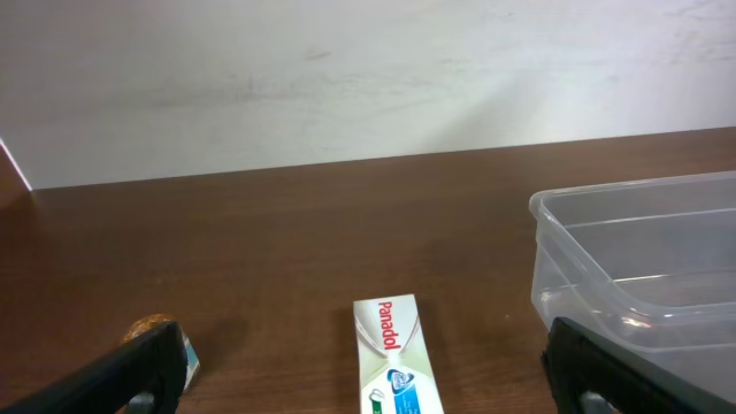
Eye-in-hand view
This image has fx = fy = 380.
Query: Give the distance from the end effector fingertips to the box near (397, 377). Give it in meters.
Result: 0.163 meters.
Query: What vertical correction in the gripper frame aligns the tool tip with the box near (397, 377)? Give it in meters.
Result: Down by 0.131 meters.
